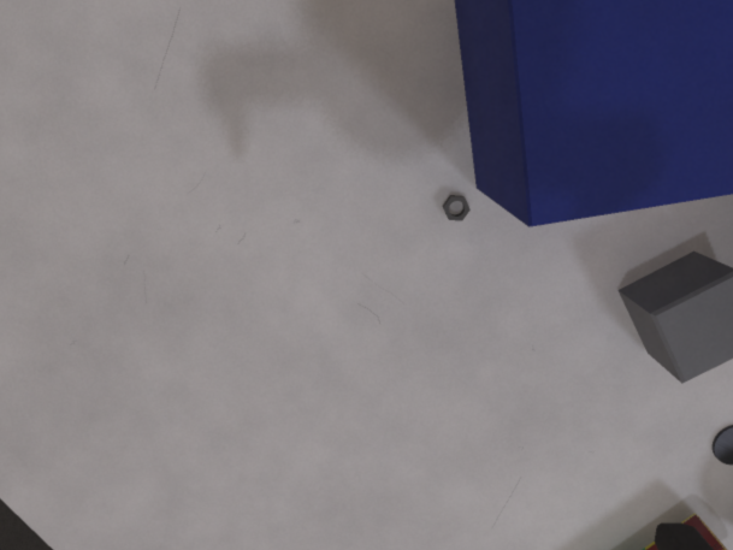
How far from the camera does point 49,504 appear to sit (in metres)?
0.29

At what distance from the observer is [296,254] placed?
0.26 m

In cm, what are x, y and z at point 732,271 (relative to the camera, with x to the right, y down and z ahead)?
(13.7, -0.1, 22.2)

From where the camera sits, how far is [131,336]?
266mm

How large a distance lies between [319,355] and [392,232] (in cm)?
6.4

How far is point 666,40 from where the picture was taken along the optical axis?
0.15 meters

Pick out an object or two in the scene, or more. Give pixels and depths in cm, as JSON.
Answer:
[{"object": "block", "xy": [692, 315], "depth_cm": 22.5}, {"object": "nut", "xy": [461, 213], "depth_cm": 24.8}, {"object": "box", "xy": [624, 86], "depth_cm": 15.3}]

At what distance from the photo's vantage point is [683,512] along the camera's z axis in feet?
0.94

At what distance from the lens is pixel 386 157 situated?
245mm

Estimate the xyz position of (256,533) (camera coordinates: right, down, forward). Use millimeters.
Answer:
(-53, 126, 292)

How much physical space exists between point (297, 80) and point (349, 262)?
0.248ft

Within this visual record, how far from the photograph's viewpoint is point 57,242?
256 millimetres

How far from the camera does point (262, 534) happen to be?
0.29 meters

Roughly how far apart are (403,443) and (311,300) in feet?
0.27

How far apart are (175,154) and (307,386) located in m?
0.11
